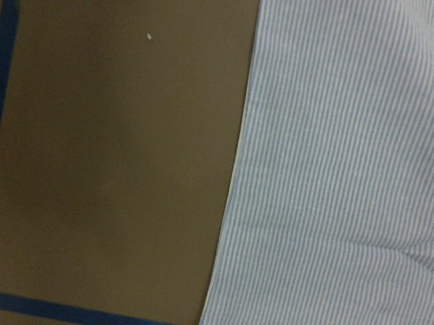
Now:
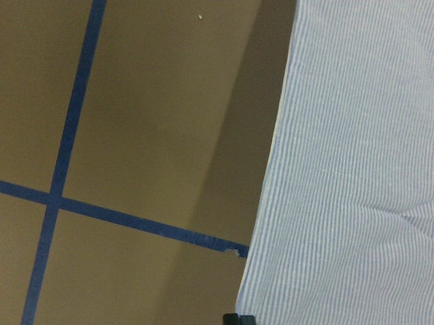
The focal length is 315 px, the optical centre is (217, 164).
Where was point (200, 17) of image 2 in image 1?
[149, 37]
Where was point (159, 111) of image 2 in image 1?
[101, 167]
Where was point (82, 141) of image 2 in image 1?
out of view
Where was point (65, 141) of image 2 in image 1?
out of view
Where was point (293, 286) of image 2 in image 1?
out of view
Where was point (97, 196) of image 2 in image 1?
[26, 286]
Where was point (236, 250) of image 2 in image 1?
out of view
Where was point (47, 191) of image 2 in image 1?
out of view
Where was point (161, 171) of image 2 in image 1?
[110, 247]
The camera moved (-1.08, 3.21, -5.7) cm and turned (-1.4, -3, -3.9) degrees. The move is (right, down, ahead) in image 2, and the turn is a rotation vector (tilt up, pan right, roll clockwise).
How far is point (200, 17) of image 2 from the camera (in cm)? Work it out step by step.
Same point in image 1: (149, 37)
Lens distortion: small
Without the rotation = (149, 37) rotated by (1.4, 3, 3.9) degrees = (174, 25)
Parallax in x = 174 - 200 = -26 px
Pixels from centre = 174 - 217 = -43 px
Depth = (focal length · move right - pixels from centre · move ahead) / parallax = (315 · (-1.08) - (-43) · (-5.7)) / (-26) = (-340.2 - 245.1) / (-26) = -585.3 / (-26) = 22.5 cm
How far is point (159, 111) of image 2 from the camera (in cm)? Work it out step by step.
Same point in image 1: (101, 167)
Lens distortion: small
Without the rotation = (101, 167) rotated by (1.4, 3, 3.9) degrees = (120, 152)
Parallax in y = 152 - 111 = 41 px
Pixels from centre = 152 - 164 = -12 px
Depth = (focal length · move down - pixels from centre · move ahead) / parallax = (315 · 3.21 - (-12) · (-5.7)) / 41 = (1011.15 - 68.4) / 41 = 942.75 / 41 = 23.0 cm
